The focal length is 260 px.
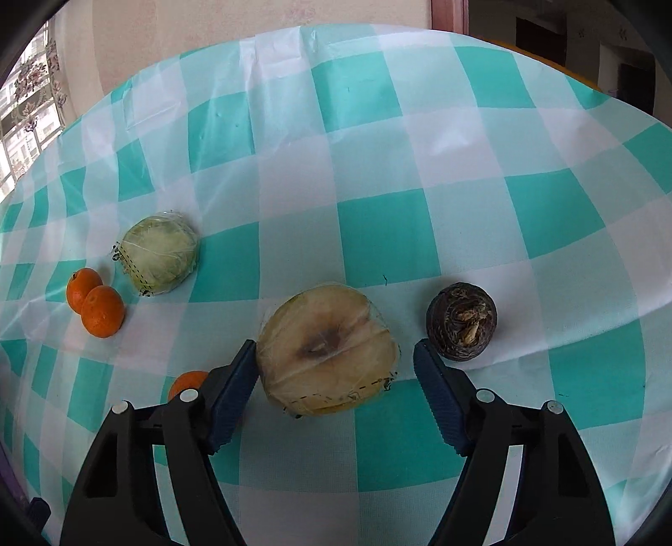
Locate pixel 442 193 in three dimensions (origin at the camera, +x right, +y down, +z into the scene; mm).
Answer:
(65, -53, 147)

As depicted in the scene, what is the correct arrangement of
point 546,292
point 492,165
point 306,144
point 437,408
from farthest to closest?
point 306,144 > point 492,165 > point 546,292 > point 437,408

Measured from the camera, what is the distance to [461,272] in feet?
0.458

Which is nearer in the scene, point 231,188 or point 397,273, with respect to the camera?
point 397,273

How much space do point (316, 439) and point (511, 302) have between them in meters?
0.126

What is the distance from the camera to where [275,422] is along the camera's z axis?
0.366 feet

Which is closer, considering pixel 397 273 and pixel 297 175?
pixel 397 273

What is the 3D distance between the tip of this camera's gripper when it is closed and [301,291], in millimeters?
47

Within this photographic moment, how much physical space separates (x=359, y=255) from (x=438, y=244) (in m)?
0.049

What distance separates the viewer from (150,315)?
0.157 metres

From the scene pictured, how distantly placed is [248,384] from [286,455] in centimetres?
4.4

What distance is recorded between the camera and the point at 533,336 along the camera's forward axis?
10.5 cm

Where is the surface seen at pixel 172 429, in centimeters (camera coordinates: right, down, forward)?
(-4.7, 4.3, 5.3)

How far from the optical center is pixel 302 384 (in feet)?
0.290

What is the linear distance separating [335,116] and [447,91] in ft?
0.276

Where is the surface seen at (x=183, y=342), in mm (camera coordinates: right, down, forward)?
(-101, 41, 142)

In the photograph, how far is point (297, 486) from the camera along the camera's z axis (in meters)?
0.090

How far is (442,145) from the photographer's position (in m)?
0.148

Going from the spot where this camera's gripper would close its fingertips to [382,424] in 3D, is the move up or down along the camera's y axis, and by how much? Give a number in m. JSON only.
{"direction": "down", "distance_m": 0.034}

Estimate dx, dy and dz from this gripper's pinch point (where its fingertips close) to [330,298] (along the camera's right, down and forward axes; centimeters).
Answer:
(-0.5, -2.8, -1.5)

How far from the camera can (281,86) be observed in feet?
0.497

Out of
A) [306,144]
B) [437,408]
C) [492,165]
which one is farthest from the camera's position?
[306,144]

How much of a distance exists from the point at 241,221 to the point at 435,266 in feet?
0.451

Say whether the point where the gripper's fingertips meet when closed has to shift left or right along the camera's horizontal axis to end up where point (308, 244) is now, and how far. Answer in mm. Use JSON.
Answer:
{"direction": "left", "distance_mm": 21}

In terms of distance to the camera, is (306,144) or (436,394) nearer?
(436,394)

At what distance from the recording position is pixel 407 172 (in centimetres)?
15.4

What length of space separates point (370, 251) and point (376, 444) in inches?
4.26
